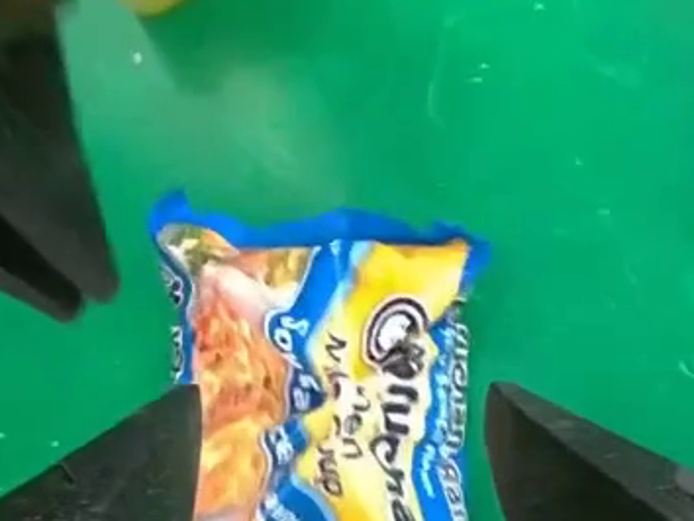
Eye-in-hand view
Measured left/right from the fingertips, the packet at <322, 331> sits 3 mm to the left.
